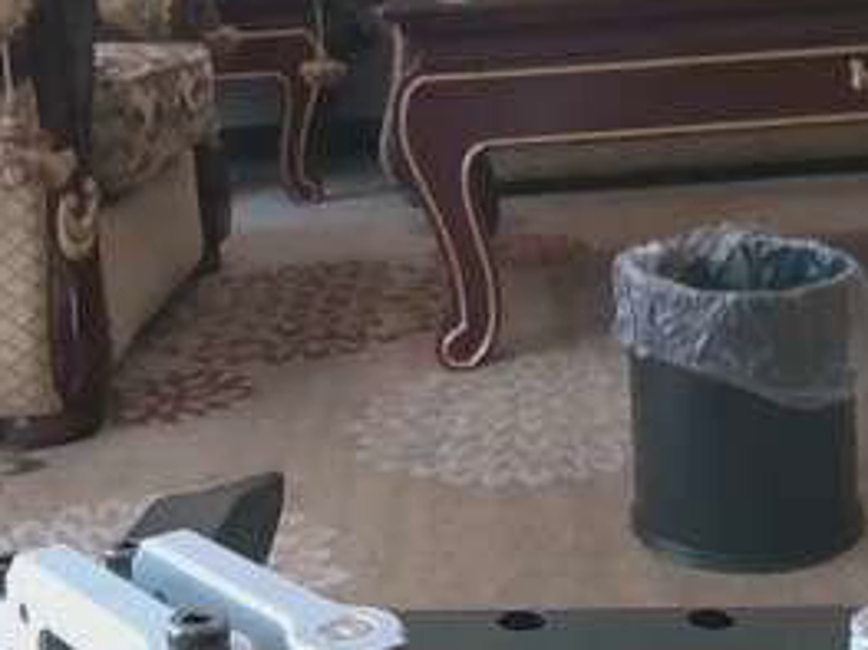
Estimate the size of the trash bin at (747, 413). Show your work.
Physical size ≈ 33.7 cm
Opposite edges: (747, 232), (747, 569)
Apparent size = 569 - 232 = 337 px
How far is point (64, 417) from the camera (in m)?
1.594
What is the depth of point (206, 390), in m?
1.784
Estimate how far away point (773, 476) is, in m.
1.165
